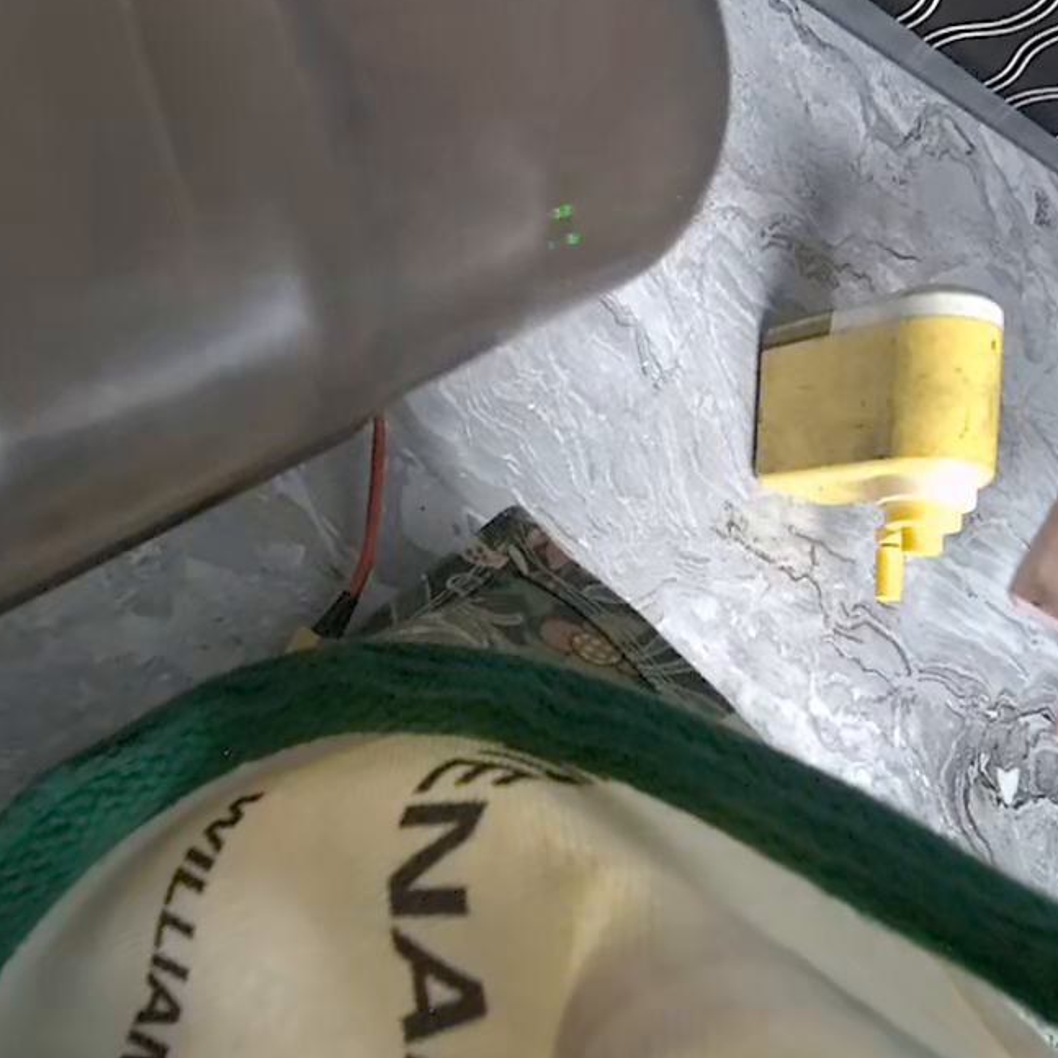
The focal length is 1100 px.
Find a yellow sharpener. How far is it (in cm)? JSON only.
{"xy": [878, 419], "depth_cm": 39.4}
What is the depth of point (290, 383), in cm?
8.1
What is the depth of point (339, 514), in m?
0.309
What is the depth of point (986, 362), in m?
0.387
